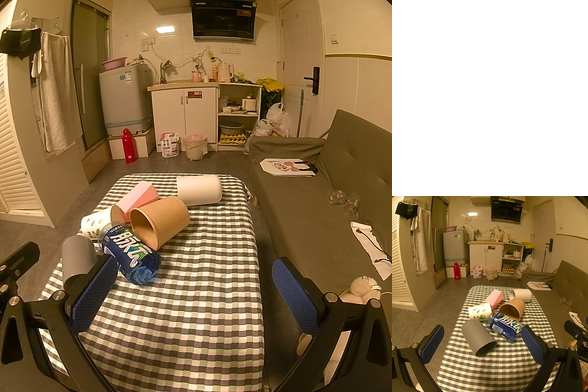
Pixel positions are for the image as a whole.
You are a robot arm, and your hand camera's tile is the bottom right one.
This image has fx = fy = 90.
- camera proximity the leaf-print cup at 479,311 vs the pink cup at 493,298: the leaf-print cup
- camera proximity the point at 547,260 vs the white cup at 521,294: the white cup at 521,294
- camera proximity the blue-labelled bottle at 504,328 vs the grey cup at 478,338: the grey cup
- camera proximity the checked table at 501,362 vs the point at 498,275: the checked table at 501,362
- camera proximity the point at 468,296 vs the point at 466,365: the point at 466,365
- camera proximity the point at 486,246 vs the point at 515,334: the point at 515,334
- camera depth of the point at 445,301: 125 cm
